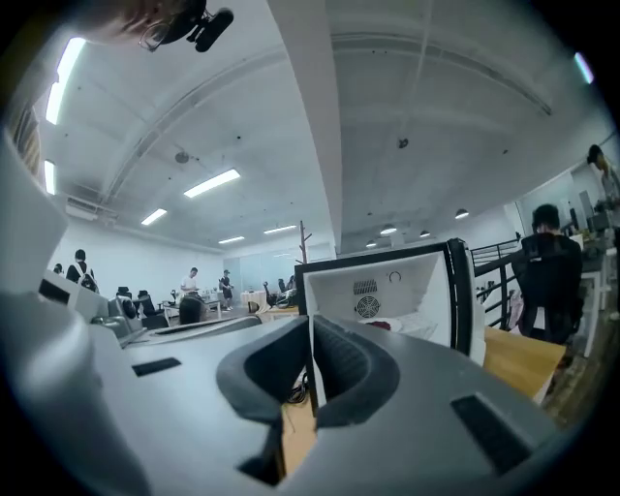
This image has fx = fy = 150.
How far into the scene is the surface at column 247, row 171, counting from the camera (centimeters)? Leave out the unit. 283.3
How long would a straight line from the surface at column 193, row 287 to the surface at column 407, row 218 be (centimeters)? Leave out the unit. 741.2
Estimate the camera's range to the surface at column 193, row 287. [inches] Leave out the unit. 133.6
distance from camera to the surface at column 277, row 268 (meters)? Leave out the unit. 5.232
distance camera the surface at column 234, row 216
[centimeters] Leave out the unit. 452.7
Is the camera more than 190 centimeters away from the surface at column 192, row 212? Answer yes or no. yes
